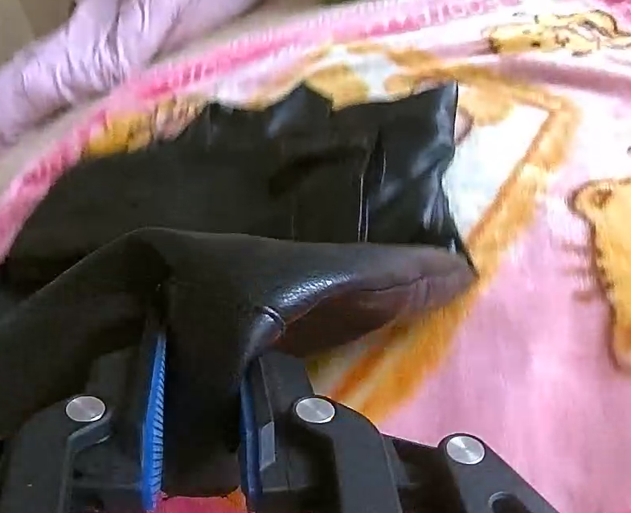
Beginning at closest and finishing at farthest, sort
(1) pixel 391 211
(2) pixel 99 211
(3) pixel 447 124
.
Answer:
(1) pixel 391 211
(3) pixel 447 124
(2) pixel 99 211

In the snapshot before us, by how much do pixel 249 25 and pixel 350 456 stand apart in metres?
1.103

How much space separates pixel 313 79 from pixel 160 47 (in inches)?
23.56

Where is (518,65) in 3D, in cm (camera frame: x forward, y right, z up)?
(45.6, 22.1, 18.5)

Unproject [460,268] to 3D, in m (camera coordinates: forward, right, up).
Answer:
(0.266, 0.081, -0.008)

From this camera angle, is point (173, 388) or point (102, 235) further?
point (102, 235)

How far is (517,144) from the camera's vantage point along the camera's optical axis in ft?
1.238

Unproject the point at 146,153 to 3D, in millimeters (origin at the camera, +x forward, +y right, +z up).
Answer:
(489, -176, 108)

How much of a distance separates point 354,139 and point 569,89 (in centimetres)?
22.8

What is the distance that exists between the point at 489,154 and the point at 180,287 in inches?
13.46

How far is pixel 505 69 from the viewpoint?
465 mm

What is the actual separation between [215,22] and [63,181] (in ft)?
2.461

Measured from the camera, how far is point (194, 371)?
9.1 cm

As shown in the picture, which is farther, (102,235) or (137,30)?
(137,30)

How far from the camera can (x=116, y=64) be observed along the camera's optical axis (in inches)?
37.56

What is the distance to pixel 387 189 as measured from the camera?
0.344 m

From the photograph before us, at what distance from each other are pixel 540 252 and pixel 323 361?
14.7 cm

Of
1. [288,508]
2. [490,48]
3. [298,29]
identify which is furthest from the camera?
[298,29]

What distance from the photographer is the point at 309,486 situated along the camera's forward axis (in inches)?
2.80

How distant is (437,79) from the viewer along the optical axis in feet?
1.652

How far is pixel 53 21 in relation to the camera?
2437 millimetres

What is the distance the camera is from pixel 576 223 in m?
0.288

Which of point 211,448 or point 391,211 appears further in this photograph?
point 391,211
